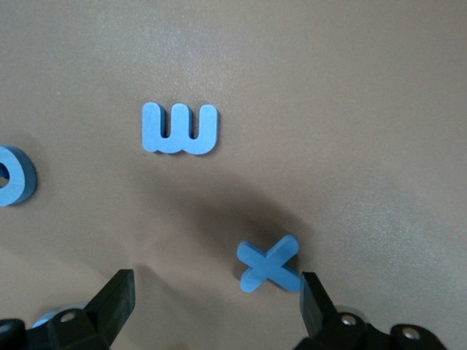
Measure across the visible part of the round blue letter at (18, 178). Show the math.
True size ≈ 2.9 cm
Endpoints: (18, 148), (18, 203)
Size in the image = 203 - 148 = 55 px
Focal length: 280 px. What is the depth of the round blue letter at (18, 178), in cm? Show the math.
Depth = focal length * true size / size in the image = 280 * 2.9 / 55 = 14.8 cm
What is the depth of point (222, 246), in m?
0.153
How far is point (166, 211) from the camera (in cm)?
15.1
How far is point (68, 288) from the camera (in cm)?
15.9
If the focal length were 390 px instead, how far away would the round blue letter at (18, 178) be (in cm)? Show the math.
Depth = focal length * true size / size in the image = 390 * 2.9 / 55 = 20.6 cm
